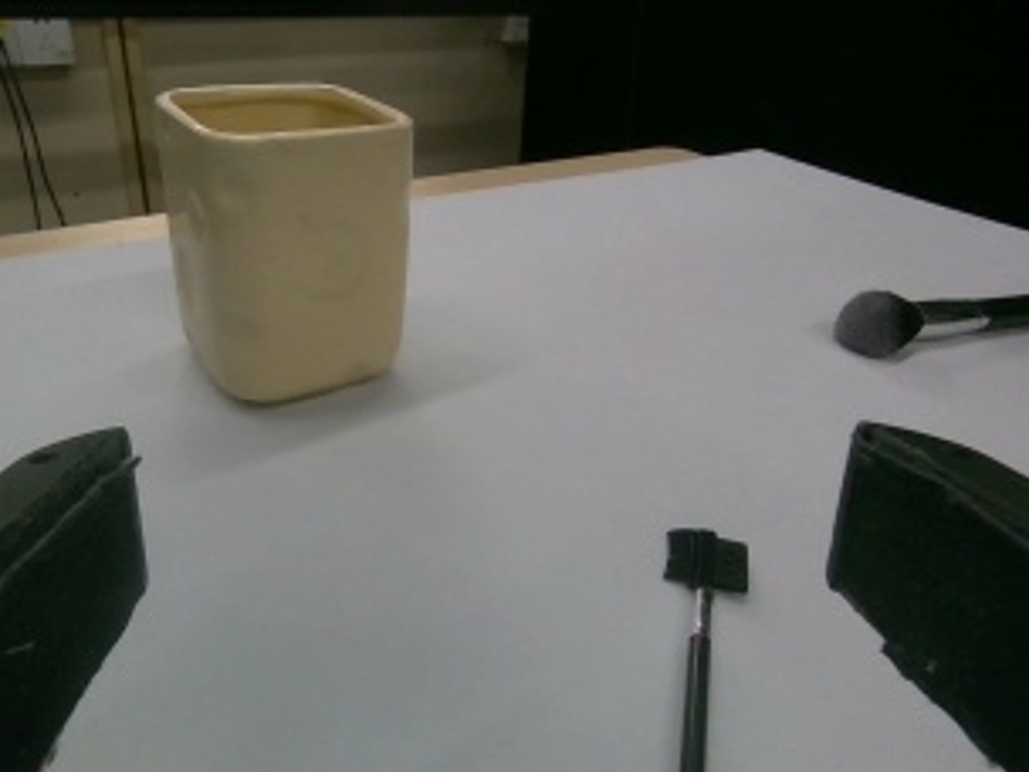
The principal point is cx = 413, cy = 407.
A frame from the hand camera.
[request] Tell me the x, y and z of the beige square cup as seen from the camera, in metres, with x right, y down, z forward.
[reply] (-0.043, -0.083, 0.244)
